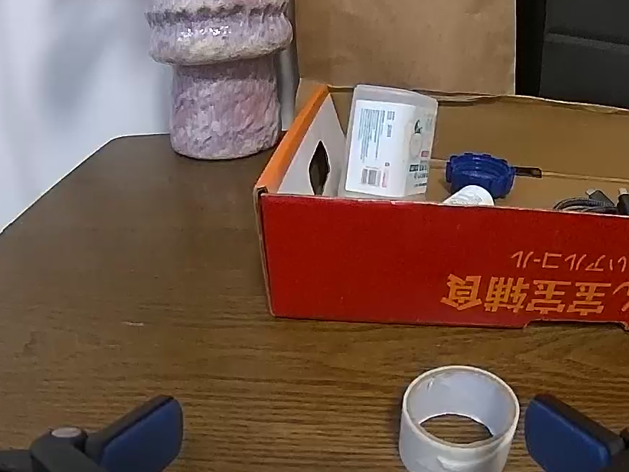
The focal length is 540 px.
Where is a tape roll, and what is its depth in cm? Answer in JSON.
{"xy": [479, 395], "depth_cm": 21.0}
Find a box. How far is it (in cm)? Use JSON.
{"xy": [515, 262], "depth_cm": 24.4}
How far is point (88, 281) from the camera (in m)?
0.31
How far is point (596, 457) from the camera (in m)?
0.10
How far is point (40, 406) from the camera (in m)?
0.22
